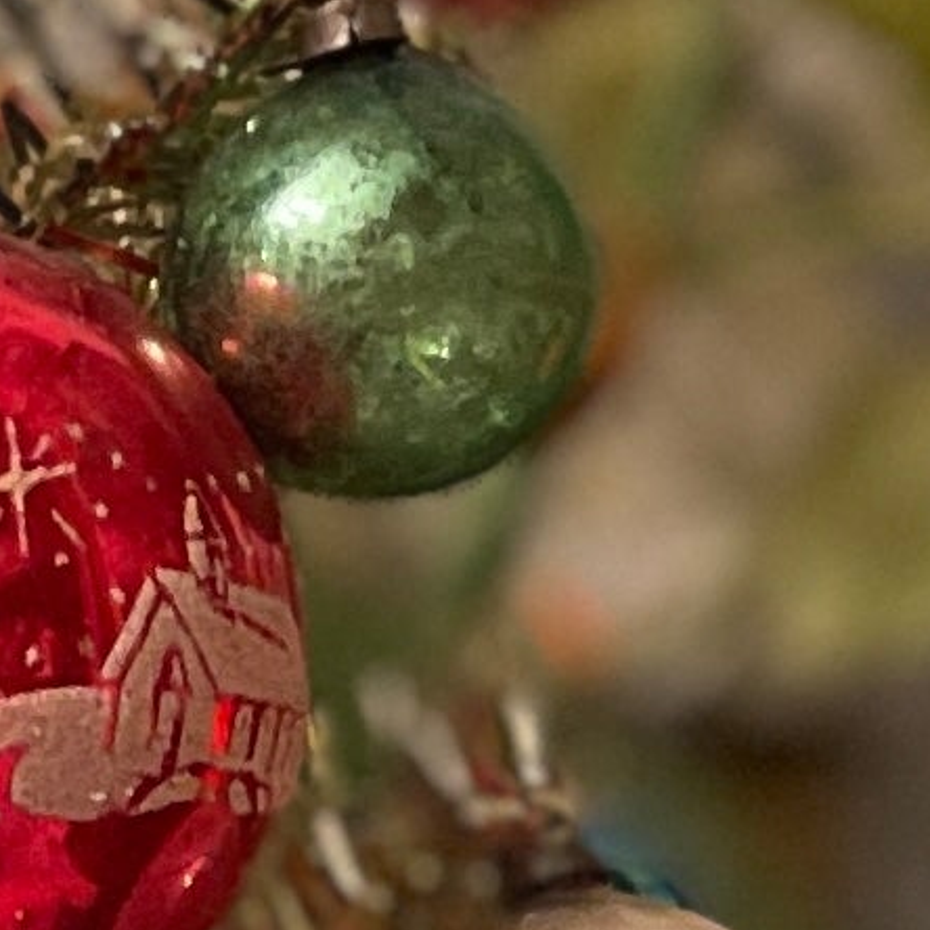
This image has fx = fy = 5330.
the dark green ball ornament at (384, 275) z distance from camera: 38.4 cm
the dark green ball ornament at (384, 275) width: 3.1 cm
